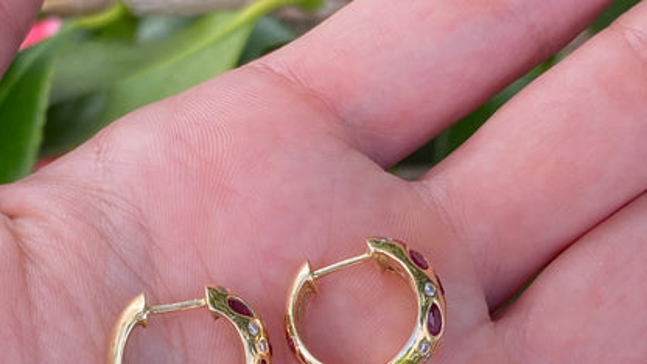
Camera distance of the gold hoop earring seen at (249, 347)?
23.2 cm from the camera.
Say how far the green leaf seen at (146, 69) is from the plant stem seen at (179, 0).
It comes to 1.2 cm.
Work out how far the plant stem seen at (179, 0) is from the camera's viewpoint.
27.7 cm.
